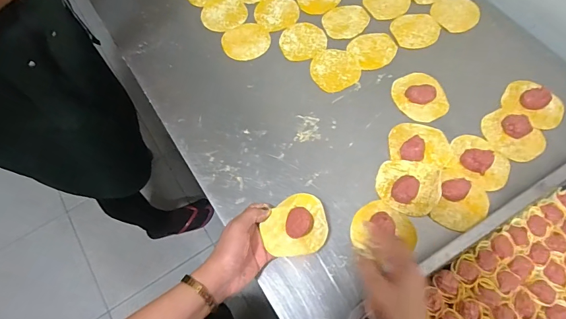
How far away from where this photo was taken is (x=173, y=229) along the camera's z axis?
1.245 m

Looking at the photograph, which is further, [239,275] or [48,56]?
[48,56]

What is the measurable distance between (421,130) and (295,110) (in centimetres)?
19.2

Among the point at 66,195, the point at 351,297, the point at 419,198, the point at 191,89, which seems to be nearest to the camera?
the point at 351,297

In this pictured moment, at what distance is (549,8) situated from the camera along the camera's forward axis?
635 mm

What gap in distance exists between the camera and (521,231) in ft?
1.591

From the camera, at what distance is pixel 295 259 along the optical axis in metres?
0.497

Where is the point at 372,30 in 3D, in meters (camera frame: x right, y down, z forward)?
(0.153, -0.224, 0.640)

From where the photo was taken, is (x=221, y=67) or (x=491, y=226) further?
(x=221, y=67)

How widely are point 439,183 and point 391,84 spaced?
174 mm

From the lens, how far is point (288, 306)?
0.480 metres

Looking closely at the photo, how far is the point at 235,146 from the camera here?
0.554 meters

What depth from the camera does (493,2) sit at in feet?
2.249

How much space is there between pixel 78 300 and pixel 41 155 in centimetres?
103.4

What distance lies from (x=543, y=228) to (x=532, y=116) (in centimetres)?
18.6

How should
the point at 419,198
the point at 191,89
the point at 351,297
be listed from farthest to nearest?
the point at 191,89
the point at 419,198
the point at 351,297

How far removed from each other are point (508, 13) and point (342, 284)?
1.864 feet

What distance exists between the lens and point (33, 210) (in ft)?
4.356

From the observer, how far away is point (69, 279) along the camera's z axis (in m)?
1.416

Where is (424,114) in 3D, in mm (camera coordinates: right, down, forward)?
(215, -70, 577)

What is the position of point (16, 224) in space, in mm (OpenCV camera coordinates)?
(-988, 241, 1307)

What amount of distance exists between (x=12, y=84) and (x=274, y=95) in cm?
39.9

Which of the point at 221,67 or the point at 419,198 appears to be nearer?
the point at 419,198
